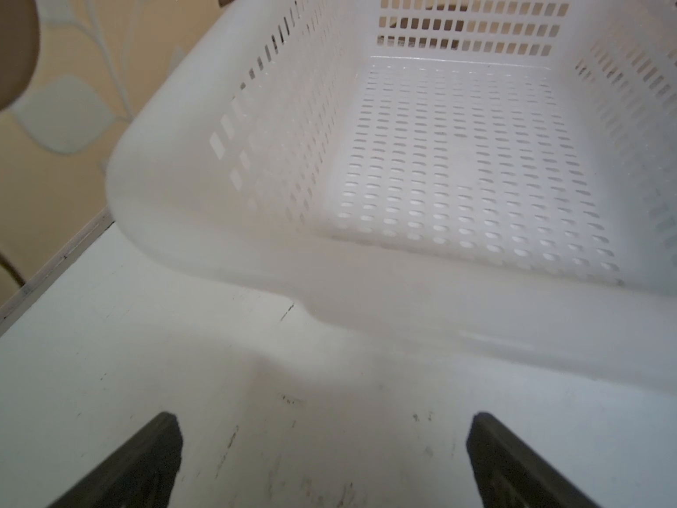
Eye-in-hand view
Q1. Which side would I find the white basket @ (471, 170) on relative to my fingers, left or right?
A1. right

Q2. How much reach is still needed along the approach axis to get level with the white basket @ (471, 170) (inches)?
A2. 6.3

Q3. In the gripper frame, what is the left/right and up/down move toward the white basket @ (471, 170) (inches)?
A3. 4.3 to the right, 1.9 up

